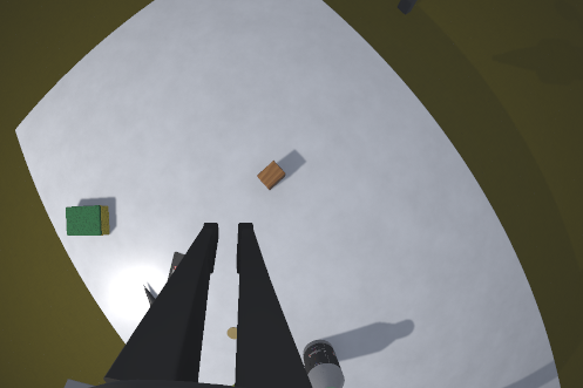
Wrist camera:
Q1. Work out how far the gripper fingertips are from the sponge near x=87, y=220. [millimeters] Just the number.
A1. 435

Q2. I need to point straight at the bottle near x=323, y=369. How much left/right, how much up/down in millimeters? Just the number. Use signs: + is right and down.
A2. (+117, +298)

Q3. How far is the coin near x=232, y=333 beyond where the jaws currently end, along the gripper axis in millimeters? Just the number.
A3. 187

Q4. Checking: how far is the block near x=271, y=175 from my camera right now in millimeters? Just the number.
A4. 456

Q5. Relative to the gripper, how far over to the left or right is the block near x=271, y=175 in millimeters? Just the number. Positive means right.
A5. +47

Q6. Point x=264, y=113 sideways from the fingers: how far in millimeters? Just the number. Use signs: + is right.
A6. +40

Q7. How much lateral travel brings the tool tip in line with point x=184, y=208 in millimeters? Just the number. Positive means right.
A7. -102

